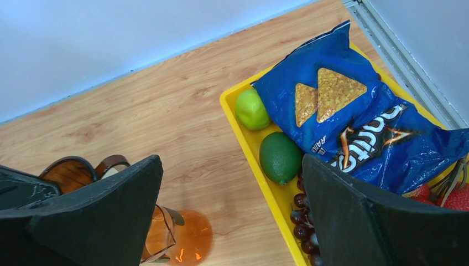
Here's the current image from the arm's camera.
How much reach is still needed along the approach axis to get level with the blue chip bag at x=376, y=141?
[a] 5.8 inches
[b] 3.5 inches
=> b
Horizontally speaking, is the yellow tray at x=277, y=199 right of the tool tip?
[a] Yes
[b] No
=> a
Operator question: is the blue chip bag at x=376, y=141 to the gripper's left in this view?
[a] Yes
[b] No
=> b
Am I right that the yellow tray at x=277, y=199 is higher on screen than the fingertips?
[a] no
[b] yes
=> a
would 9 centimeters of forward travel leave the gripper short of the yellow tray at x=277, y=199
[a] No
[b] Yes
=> a
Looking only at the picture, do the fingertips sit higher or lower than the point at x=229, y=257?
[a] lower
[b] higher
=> b
